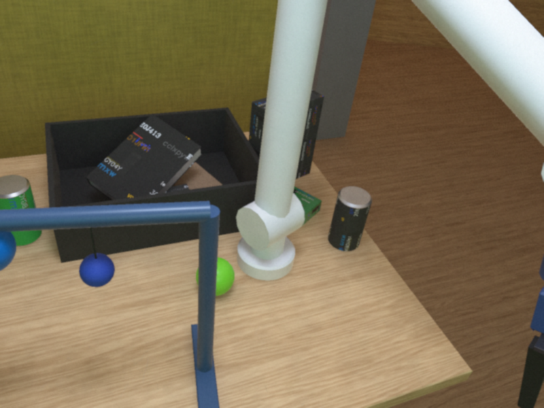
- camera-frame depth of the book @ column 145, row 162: 39.1 inches
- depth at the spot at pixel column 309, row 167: 46.4 inches
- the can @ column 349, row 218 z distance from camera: 36.7 inches
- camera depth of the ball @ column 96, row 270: 22.0 inches
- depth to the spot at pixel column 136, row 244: 36.5 inches
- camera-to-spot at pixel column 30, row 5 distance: 41.3 inches
